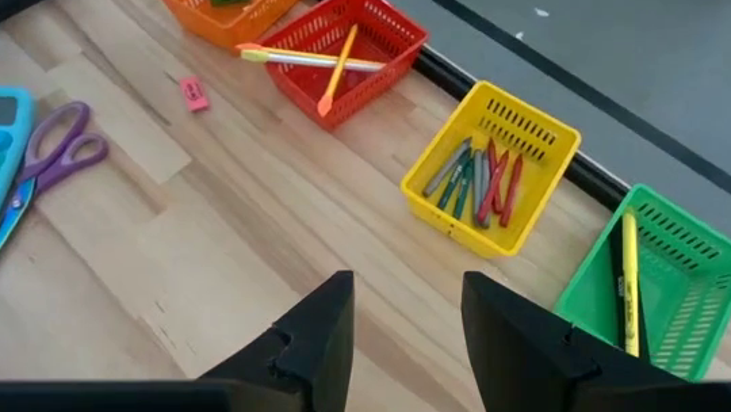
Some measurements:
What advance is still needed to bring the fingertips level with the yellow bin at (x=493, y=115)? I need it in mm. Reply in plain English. In the gripper's forward direction, the gap from the tips to the yellow bin at (x=493, y=115) measures 363 millimetres.
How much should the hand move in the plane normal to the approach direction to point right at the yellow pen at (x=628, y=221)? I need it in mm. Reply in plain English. The alignment correction needed for the yellow pen at (x=628, y=221) in gripper coordinates is 228 millimetres right and 95 millimetres down.
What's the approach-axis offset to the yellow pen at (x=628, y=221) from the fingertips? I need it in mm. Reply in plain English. Depth-wise, along the approach, the yellow pen at (x=628, y=221) lies in front of the fingers by 281 millimetres.
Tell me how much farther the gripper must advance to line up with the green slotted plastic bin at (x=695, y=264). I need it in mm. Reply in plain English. Measured along the approach axis, the fingertips are short of the green slotted plastic bin at (x=695, y=264) by 268 millimetres.
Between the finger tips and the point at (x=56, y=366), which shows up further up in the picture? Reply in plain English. In the picture, the finger tips appear further up.
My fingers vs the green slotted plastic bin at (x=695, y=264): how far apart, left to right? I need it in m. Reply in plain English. The off-center distance of the green slotted plastic bin at (x=695, y=264) from the gripper centerline is 0.291 metres right.
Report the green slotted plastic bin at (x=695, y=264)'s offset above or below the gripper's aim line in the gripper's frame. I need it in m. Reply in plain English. The up/down offset of the green slotted plastic bin at (x=695, y=264) from the tool axis, in the gripper's frame, is 0.133 metres down.
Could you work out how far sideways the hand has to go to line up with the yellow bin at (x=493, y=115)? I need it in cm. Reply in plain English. The horizontal offset in the image from the tool tip to the yellow bin at (x=493, y=115) is 11.5 centimetres right.
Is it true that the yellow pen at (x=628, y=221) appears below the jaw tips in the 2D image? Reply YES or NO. NO.
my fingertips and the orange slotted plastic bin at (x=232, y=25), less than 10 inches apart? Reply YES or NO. NO.
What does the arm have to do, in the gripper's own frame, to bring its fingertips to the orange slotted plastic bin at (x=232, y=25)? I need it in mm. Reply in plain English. Using the gripper's own axes, the move from the fingertips to the orange slotted plastic bin at (x=232, y=25) is 156 millimetres left, 77 millimetres up and 401 millimetres forward.
